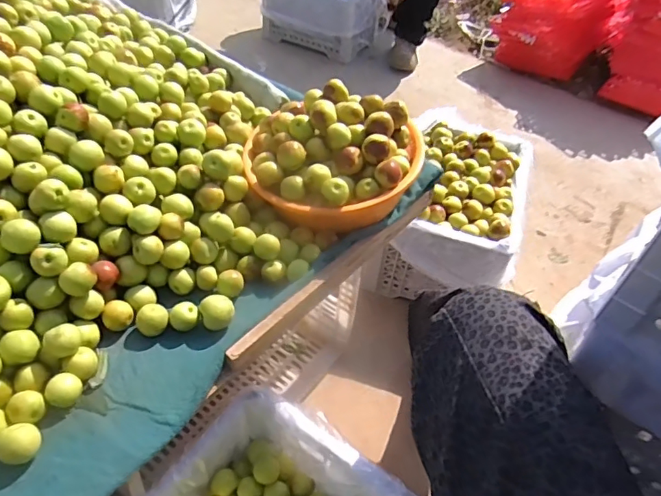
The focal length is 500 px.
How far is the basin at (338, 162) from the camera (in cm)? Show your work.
Opposite edges: (241, 156), (425, 156)
Physical span ≈ 26.9 cm
Apparent span = 425 - 241 = 184 px
Depth = focal length × physical span / apparent span = 500 × 26.9 / 184 = 73.1 cm
